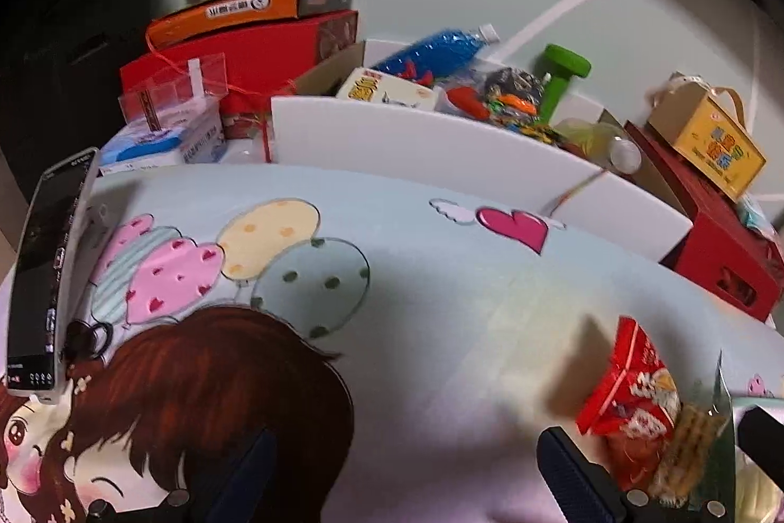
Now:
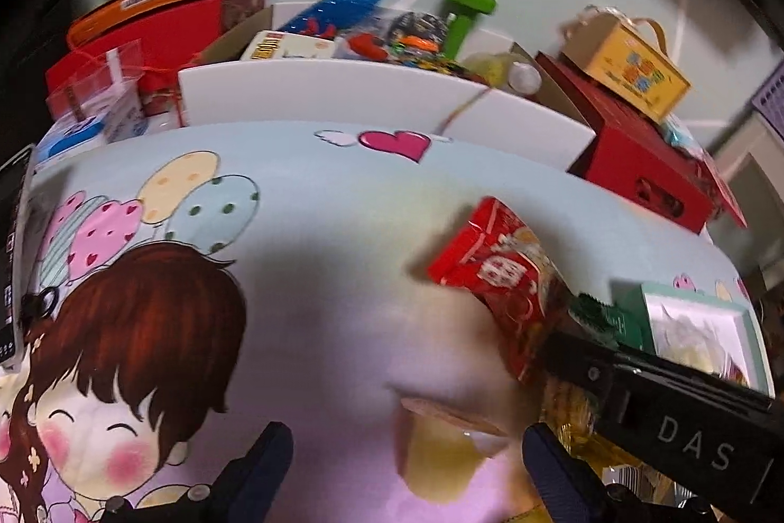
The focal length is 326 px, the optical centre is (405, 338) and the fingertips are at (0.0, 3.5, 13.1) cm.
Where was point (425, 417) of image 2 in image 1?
out of view
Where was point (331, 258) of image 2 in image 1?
[453, 368]
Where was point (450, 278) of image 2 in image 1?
[596, 429]
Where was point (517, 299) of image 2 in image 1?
[644, 446]
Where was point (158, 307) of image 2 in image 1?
[242, 394]
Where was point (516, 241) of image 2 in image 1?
[655, 386]
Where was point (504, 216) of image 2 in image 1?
[644, 348]
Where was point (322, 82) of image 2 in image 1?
[433, 140]
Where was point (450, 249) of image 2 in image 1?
[595, 391]
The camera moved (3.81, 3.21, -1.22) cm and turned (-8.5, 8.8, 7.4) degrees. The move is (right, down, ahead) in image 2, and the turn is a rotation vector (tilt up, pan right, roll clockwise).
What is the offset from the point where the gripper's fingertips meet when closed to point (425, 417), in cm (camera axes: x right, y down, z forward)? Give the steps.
Same point in image 1: out of view, so can't triangulate
Estimated depth: about 13.1 cm
Right of the camera = (x - centre x) * depth / focal length = (425 - 405) * 13.1 / 326 = 0.8 cm
Down from the camera = (y - centre y) * depth / focal length = (417 - 338) * 13.1 / 326 = 3.2 cm
From the fingertips = (right, down, depth) - fingertips = (0.8, 3.2, 13.1) - (0.0, 3.5, 13.1) = (0.8, -0.3, 0.0) cm
Would closing now pinch that exact spot? yes
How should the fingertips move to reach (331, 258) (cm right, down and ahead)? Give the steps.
Same point in image 1: (453, 368)
Lens distortion: small
With the camera's turn undone = (453, 368) rotated by (8.5, -8.8, -7.4) degrees = (403, 316)
Shift in x = 403 - 331 = 72 px
Pixels from centre = 403 - 405 = -2 px
Depth = (focal length * move right - pixels from centre * move ahead) / shift = (326 * 3.81 - (-2) * (-1.22)) / 72 = (1242.06 - 2.44) / 72 = 1239.62 / 72 = 17.2 cm
Right of the camera: about -4.1 cm
Down from the camera: about -4.4 cm
From the fingertips = (right, down, depth) - fingertips = (-4.1, -4.4, 17.2) - (0.0, 3.5, 13.1) = (-4.1, -7.9, 4.1) cm
Would closing now pinch that exact spot? no
